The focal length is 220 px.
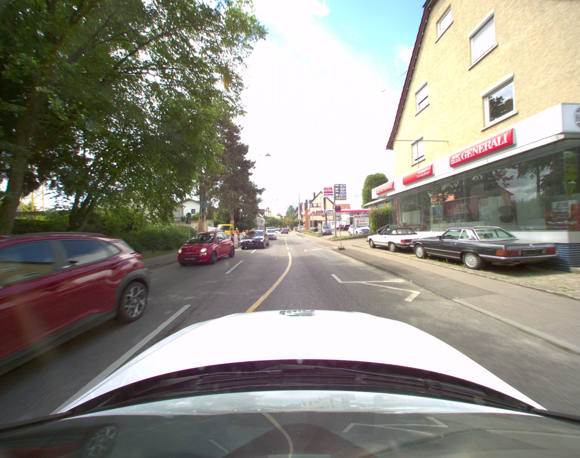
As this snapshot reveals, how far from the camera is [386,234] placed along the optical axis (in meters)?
12.3

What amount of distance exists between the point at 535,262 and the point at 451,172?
461 centimetres

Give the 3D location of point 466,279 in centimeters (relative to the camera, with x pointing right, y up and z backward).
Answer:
(457, -135, -575)

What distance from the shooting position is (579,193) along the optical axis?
6574mm

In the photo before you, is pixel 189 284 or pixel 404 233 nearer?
pixel 189 284

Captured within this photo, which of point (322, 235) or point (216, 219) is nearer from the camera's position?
point (322, 235)

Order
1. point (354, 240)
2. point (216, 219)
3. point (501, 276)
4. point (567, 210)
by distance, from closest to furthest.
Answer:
point (501, 276) → point (567, 210) → point (354, 240) → point (216, 219)

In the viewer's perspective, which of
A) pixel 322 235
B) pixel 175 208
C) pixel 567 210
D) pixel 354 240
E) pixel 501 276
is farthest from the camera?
pixel 322 235

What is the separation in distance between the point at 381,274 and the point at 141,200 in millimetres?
13776

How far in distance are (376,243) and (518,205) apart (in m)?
6.65

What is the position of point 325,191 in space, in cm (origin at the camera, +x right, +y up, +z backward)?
(376, 425, -2559)

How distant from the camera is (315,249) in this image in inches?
621

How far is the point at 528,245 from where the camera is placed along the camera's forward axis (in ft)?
19.1

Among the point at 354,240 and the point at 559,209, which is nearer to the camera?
the point at 559,209

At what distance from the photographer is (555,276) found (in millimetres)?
5432

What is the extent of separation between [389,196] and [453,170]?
611 cm

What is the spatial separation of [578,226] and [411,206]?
31.4 ft

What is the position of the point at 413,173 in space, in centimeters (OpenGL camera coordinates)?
(595, 268, -1081)

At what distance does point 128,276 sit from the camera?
3.62 m

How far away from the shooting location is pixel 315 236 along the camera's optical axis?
113 feet

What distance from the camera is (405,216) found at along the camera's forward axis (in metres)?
15.0

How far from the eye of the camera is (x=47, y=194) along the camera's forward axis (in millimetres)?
9435

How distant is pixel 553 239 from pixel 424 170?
16.3 feet
